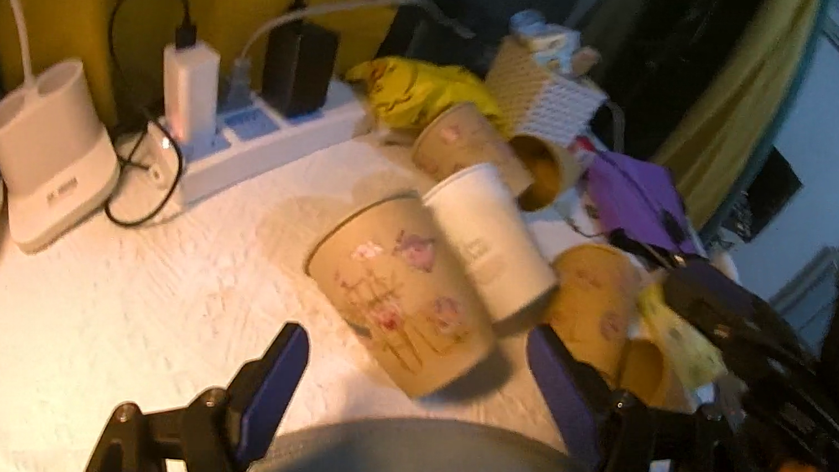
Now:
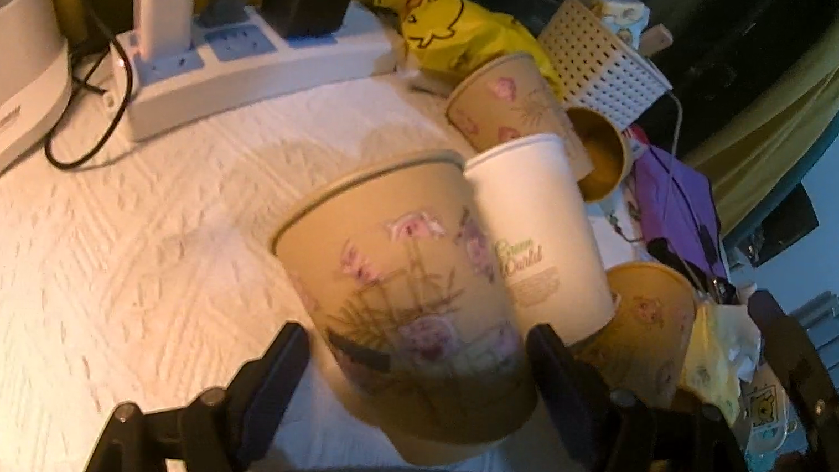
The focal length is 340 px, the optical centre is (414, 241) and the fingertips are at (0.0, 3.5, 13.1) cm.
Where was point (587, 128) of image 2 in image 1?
[532, 149]
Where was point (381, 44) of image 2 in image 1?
[357, 112]
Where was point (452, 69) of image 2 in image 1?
[413, 124]
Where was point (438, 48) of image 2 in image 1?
[400, 111]
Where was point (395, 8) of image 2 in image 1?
[364, 78]
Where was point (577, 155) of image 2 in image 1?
[515, 174]
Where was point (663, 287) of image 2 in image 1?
[599, 260]
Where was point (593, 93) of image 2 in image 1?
[533, 119]
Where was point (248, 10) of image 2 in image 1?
[252, 96]
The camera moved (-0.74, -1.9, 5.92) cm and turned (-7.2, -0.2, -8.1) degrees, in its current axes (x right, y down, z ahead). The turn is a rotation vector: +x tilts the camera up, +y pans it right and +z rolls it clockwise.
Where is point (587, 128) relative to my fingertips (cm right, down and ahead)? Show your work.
Match in image 1: (532, 149)
Lens distortion: too large to triangulate
Estimated depth ~ 20.8 cm
Right of the camera ~ 12.2 cm
Down from the camera ~ -7.9 cm
Offset = (right, down, depth) - fingertips = (12.2, -7.9, 20.8) - (0.0, 3.5, 13.1) = (12.2, -11.4, 7.7) cm
Between the fingers? no
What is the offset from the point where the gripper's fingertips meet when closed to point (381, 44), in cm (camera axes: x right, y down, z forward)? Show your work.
Match in image 1: (357, 112)
Lens distortion: too large to triangulate
Estimated depth ~ 19.3 cm
Right of the camera ~ -2.2 cm
Down from the camera ~ -12.7 cm
Offset = (right, down, depth) - fingertips = (-2.2, -12.7, 19.3) - (0.0, 3.5, 13.1) = (-2.2, -16.2, 6.2) cm
Between the fingers? no
